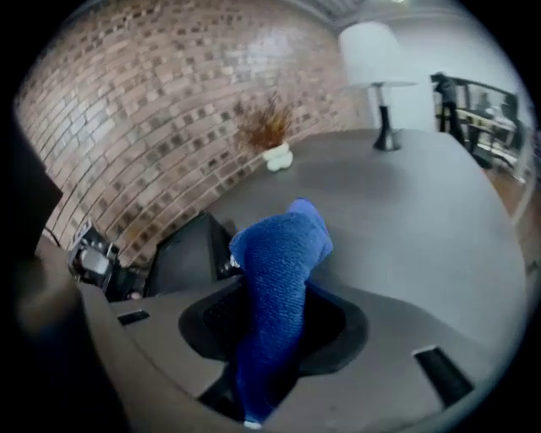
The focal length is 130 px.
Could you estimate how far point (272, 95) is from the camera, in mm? The camera is 632 mm from point (272, 95).
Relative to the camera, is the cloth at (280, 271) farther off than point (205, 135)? No.
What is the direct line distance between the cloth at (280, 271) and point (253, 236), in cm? About 3.3 cm apart.
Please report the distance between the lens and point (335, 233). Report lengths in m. 0.179 m from the camera.
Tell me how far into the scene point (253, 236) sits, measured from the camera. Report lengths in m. Its depth is about 0.095 m.
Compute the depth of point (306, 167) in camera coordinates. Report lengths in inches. It's roughly 15.5 in from the lens.
